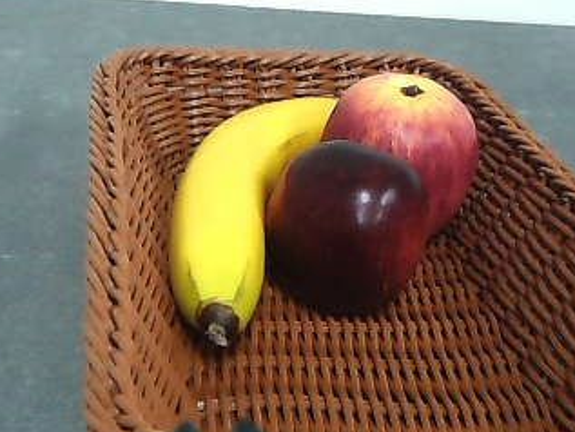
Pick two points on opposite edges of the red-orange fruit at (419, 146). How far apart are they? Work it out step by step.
Actual size ≈ 6.7 cm
Opposite edges: (357, 84), (465, 192)
Apparent size = √((465 - 357)² + (192 - 84)²) = 153 px
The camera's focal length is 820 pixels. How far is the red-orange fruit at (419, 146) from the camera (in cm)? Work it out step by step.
Depth = focal length × actual size / apparent size = 820 × 6.7 / 153 = 35.9 cm
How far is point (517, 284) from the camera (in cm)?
33.2
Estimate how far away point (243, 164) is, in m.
0.35
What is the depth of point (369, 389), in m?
0.30
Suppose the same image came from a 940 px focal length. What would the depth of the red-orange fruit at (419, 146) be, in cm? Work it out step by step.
Depth = focal length × actual size / apparent size = 940 × 6.7 / 153 = 41.2 cm
